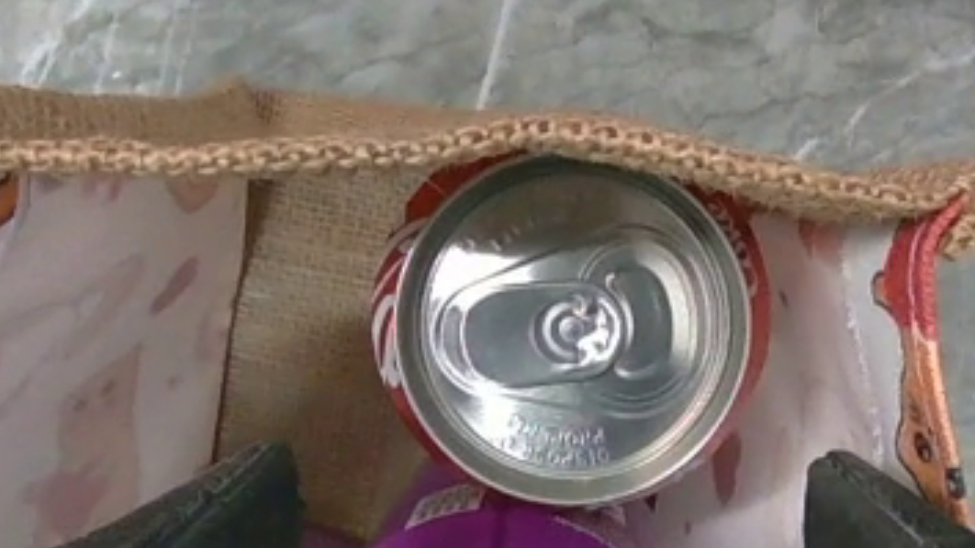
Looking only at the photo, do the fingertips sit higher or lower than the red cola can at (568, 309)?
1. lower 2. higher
1. lower
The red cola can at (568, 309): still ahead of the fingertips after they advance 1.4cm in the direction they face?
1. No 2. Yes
2. Yes
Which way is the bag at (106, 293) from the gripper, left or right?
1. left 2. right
1. left
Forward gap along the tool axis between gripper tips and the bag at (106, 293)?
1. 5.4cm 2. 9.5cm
1. 5.4cm
